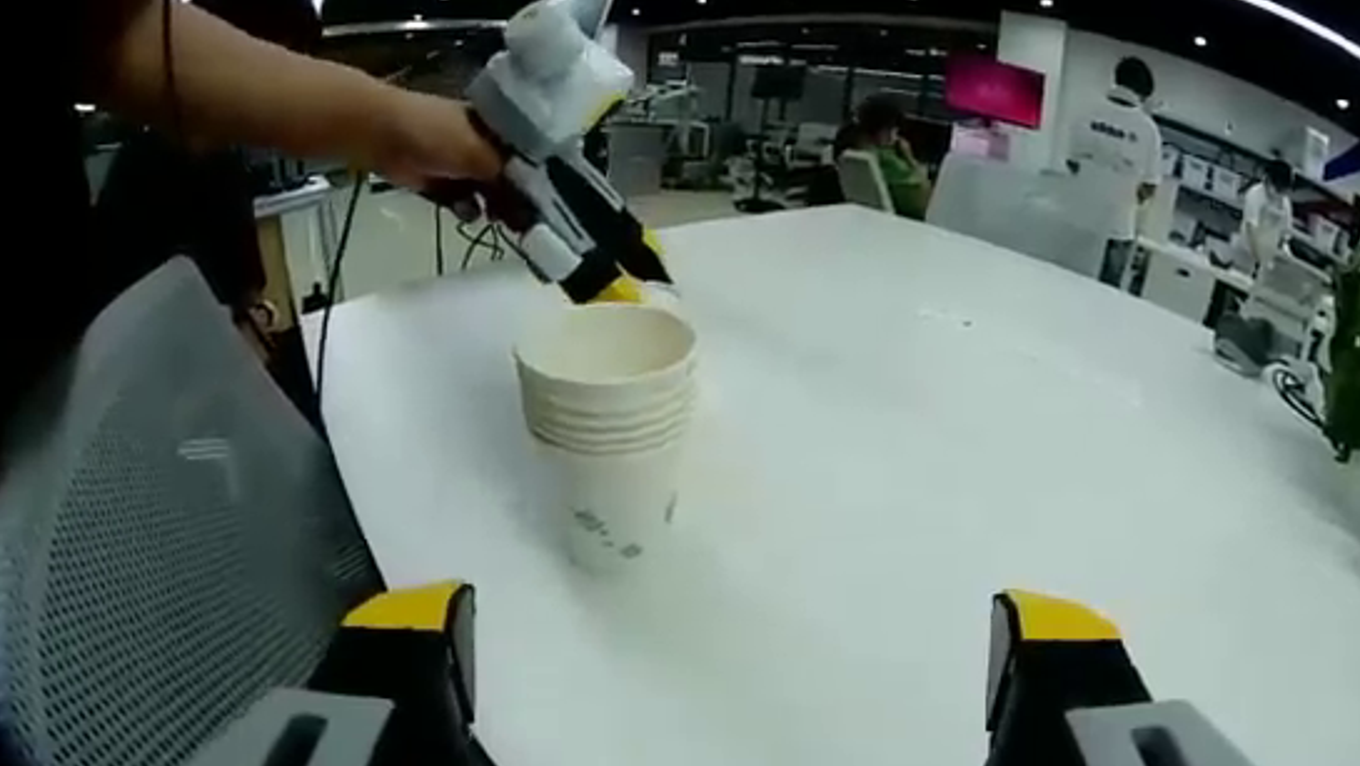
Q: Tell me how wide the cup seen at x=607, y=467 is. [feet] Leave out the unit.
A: 0.2
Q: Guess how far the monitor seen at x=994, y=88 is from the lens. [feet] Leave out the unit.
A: 8.1
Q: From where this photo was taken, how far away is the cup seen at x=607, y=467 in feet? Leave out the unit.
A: 0.6
